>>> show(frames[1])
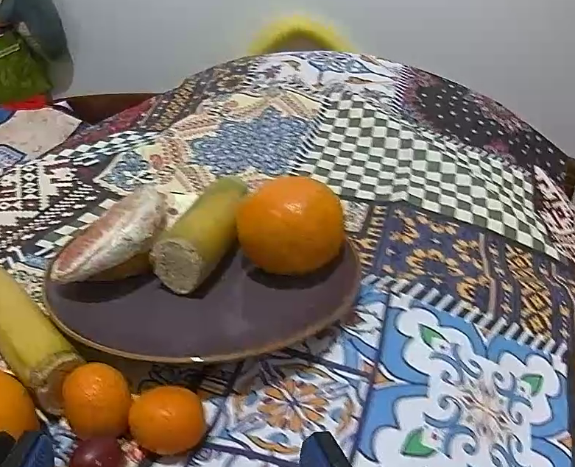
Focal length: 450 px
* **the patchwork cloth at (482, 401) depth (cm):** 21.5
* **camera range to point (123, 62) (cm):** 153.3
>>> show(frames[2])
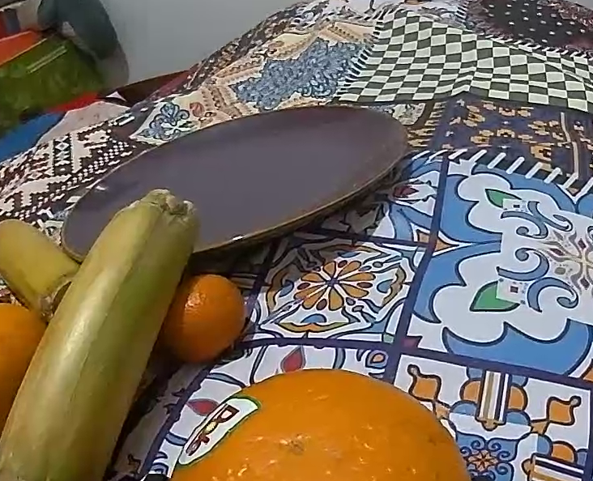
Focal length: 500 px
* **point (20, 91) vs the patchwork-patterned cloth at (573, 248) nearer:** patchwork-patterned cloth at (573, 248)
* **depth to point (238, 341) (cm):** 18.2
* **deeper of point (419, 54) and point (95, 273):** point (419, 54)
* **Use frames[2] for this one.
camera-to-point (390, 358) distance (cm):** 15.5
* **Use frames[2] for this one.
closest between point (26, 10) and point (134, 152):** point (134, 152)
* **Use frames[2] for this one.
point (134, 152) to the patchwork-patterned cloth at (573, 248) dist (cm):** 33.7
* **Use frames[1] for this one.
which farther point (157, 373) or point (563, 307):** point (563, 307)
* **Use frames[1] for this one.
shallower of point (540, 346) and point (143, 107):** point (540, 346)
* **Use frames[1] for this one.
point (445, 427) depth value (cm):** 19.6
